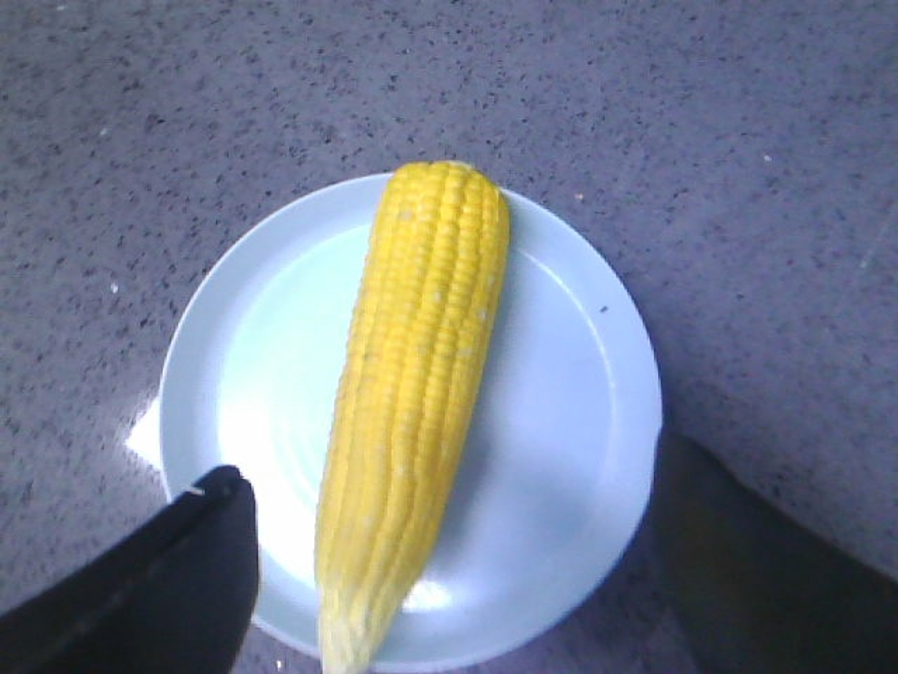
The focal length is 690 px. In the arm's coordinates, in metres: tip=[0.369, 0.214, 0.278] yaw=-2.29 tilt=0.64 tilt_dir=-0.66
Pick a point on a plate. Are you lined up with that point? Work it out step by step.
Plate: pixel (550, 494)
Where the gripper would land if it went straight down: (479, 516)
Offset right in the image: about 0.027 m
Offset up in the image: about 0.007 m
Image right, in the arm's axes = (cos(yaw), sin(yaw)) = (cos(-2.29), sin(-2.29)) = (-0.659, -0.752)
Image up, in the arm's axes = (-sin(yaw), cos(yaw)) = (0.752, -0.659)
Move = offset right * image right + offset up * image up = 0.027 * (-0.659, -0.752) + 0.007 * (0.752, -0.659) = (-0.013, -0.025) m
New position = tip + move = (0.369, 0.214) + (-0.013, -0.025) = (0.356, 0.189) m
Distance to move = sqrt((-0.013)^2 + (-0.025)^2) = 0.028 m
Lined up (within 0.02 m)? 0.028 >= 0.02, so no
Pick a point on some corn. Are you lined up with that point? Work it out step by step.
Corn: pixel (438, 245)
Where the gripper would land if it went straight down: (479, 516)
Offset right in the image: about -0.010 m
Offset up in the image: about 0.088 m
Image right, in the arm's axes = (cos(yaw), sin(yaw)) = (cos(-2.29), sin(-2.29)) = (-0.659, -0.752)
Image up, in the arm's axes = (-sin(yaw), cos(yaw)) = (0.752, -0.659)
Move = offset right * image right + offset up * image up = -0.010 * (-0.659, -0.752) + 0.088 * (0.752, -0.659) = (0.073, -0.050) m
New position = tip + move = (0.369, 0.214) + (0.073, -0.050) = (0.442, 0.164) m
Distance to move = sqrt(0.073^2 + (-0.050)^2) = 0.088 m
Lined up (within 0.02 m)? 0.088 >= 0.02, so no
